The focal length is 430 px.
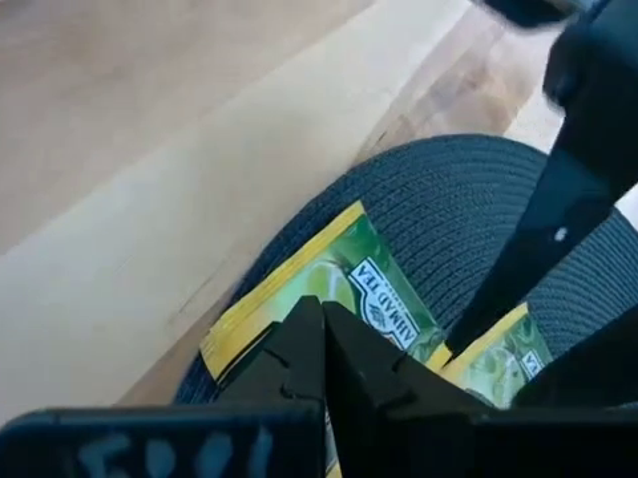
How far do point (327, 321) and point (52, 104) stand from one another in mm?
90

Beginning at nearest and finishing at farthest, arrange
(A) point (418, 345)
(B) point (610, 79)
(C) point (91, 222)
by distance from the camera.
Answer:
1. (B) point (610, 79)
2. (C) point (91, 222)
3. (A) point (418, 345)

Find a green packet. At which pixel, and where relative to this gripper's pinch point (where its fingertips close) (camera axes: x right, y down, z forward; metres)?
(356, 278), offset (0.011, -0.007, 0.036)

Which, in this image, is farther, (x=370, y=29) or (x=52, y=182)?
(x=370, y=29)

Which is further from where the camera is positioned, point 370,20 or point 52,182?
point 370,20

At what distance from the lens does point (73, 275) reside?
0.101 metres

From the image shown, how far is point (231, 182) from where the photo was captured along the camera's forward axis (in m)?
0.131

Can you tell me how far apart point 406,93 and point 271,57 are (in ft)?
0.214

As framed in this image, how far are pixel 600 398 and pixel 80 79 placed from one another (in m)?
0.154

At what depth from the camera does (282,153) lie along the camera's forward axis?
14.4cm

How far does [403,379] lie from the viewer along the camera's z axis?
6.8cm

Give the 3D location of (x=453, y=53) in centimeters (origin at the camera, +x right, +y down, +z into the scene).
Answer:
(6.5, -9.0, 21.5)

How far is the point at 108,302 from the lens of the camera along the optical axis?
0.104 metres

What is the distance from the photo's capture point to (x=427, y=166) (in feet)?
0.595

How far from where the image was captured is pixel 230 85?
0.139 m

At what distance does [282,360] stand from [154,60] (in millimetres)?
101

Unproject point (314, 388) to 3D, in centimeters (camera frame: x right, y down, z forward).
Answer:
(-0.1, 2.2, 6.4)

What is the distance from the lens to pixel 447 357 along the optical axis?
0.163 meters
